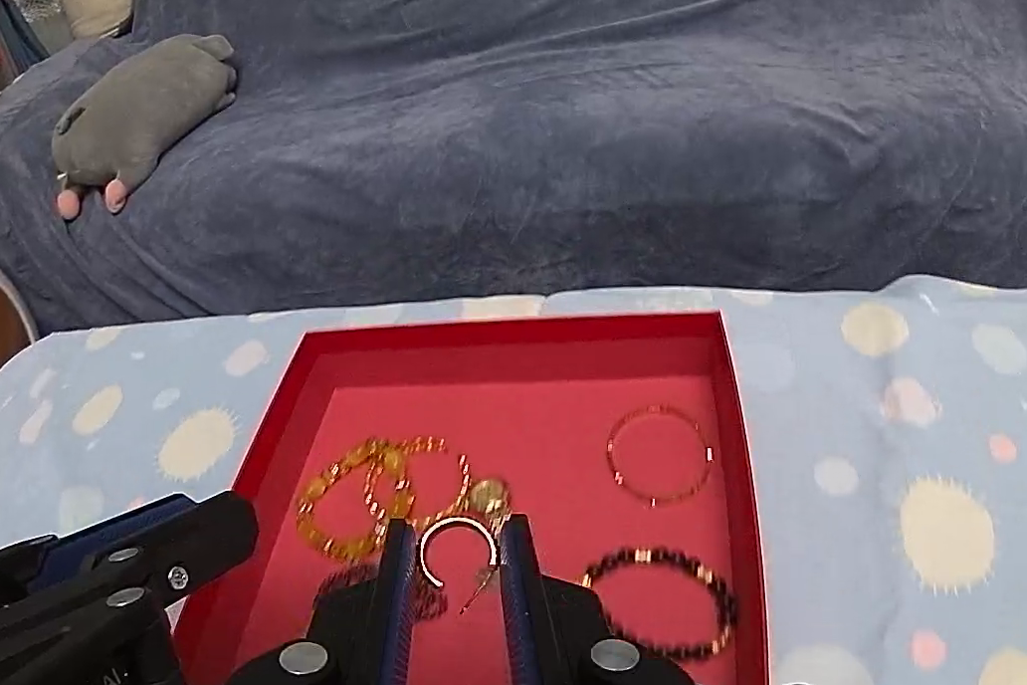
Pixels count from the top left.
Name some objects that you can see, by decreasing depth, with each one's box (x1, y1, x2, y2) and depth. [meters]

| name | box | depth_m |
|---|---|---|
| gray plush toy | [52, 35, 237, 221] | 0.917 |
| thin gold bracelet | [364, 436, 472, 532] | 0.342 |

